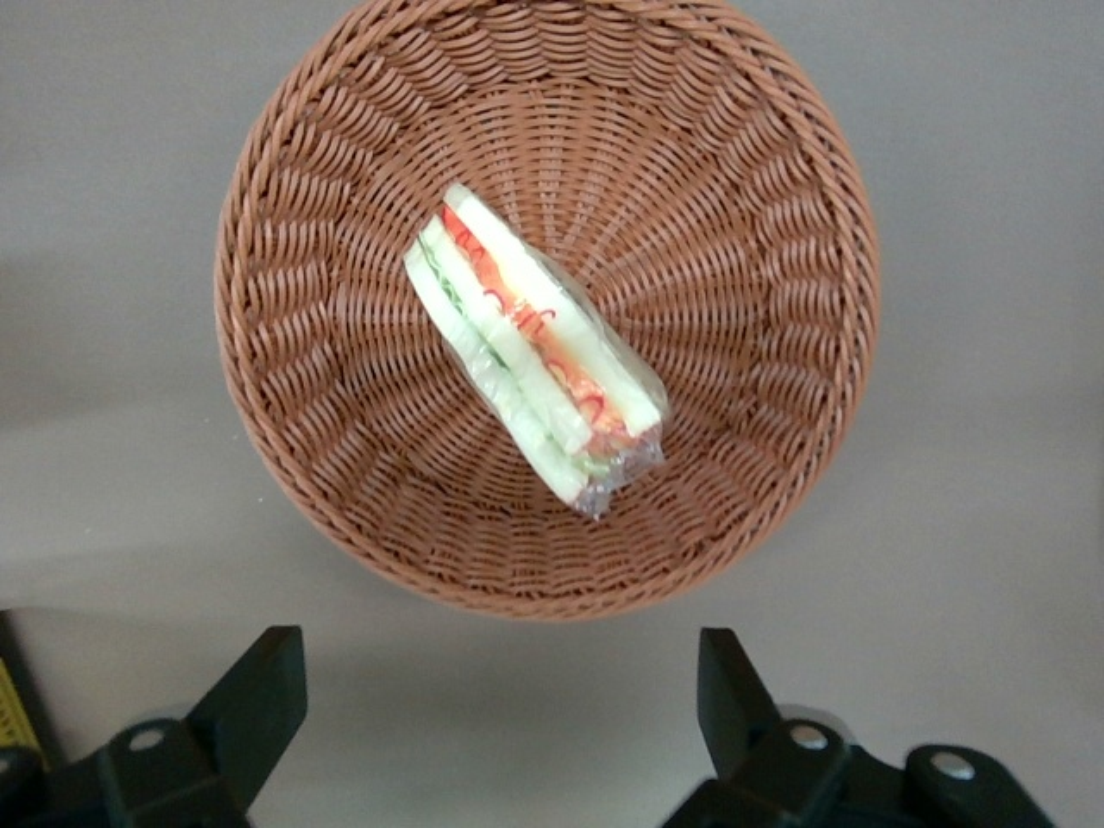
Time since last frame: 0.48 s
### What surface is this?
It is a plain, smooth grey surface.

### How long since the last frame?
It has been 0.48 s since the last frame.

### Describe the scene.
A round, brown woven basket sits on a plain grey surface, with a sandwich in clear wrapping inside it. Two black gripper fingers reach in from the bottom of the view, and part of a black and yellow object shows at the lower left.

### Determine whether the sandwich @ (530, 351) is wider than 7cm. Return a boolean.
false

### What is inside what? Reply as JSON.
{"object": "wrapped sandwich", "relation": "in", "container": "woven basket"}

